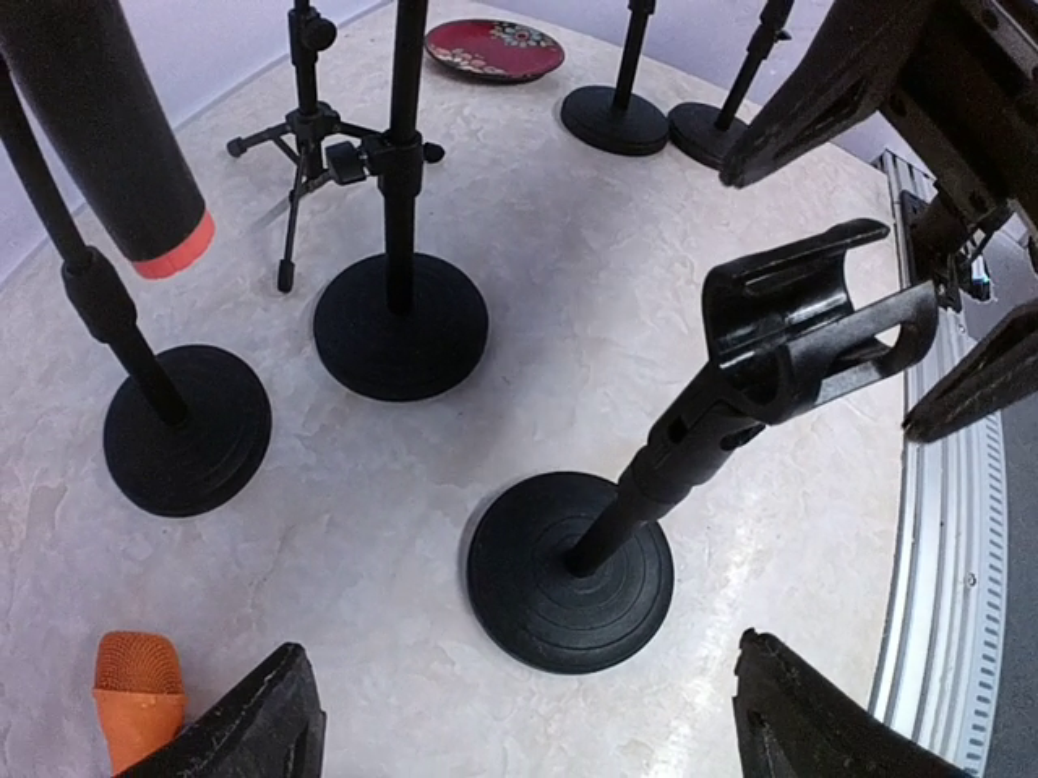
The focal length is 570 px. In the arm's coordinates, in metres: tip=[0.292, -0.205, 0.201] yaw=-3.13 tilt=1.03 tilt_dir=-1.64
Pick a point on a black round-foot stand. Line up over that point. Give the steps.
Black round-foot stand: pixel (563, 623)
Spot straight below the gripper: (474, 700)
Offset right in the image ~ 0.044 m
Offset up in the image ~ 0.038 m
Image right, in the arm's axes = (cos(yaw), sin(yaw)) = (cos(-3.13), sin(-3.13)) = (-1.000, -0.012)
Image up, in the arm's axes = (-sin(yaw), cos(yaw)) = (0.012, -1.000)
Move = offset right * image right + offset up * image up = 0.044 * (-1.000, -0.012) + 0.038 * (0.012, -1.000) = (-0.044, -0.039) m
Target = tip + move = (0.292, -0.205) + (-0.044, -0.039) = (0.248, -0.244) m
Distance to move = sqrt((-0.044)**2 + (-0.039)**2) = 0.059 m
Already lined up (within 0.02 m)? 0.059 >= 0.02, so no
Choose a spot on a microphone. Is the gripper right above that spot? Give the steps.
Microphone: pixel (88, 104)
Spot straight below the gripper: (474, 700)
Offset right in the image ~ -0.117 m
Offset up in the image ~ 0.112 m
Image right, in the arm's axes = (cos(yaw), sin(yaw)) = (cos(-3.13), sin(-3.13)) = (-1.000, -0.012)
Image up, in the arm's axes = (-sin(yaw), cos(yaw)) = (0.012, -1.000)
Move = offset right * image right + offset up * image up = -0.117 * (-1.000, -0.012) + 0.112 * (0.012, -1.000) = (0.118, -0.111) m
Target = tip + move = (0.292, -0.205) + (0.118, -0.111) = (0.410, -0.316) m
Distance to move = sqrt(0.118**2 + (-0.111)**2) = 0.162 m
Lined up (within 0.02 m)? 0.162 >= 0.02, so no
